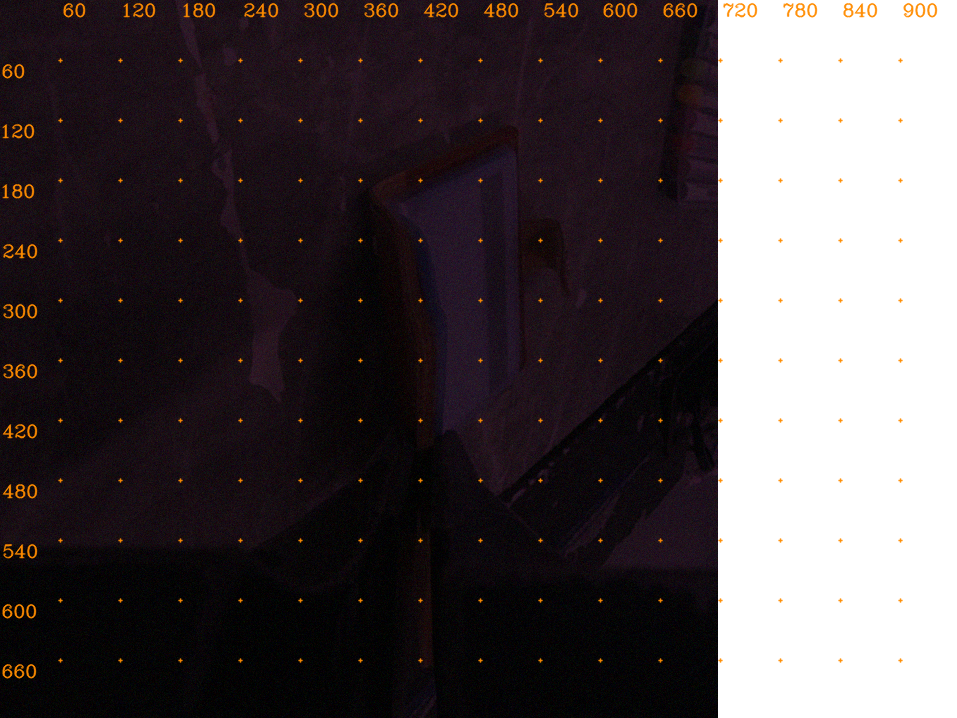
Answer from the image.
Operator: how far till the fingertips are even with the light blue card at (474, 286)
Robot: 79 mm
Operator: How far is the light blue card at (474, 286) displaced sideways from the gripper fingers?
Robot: 12 mm to the right
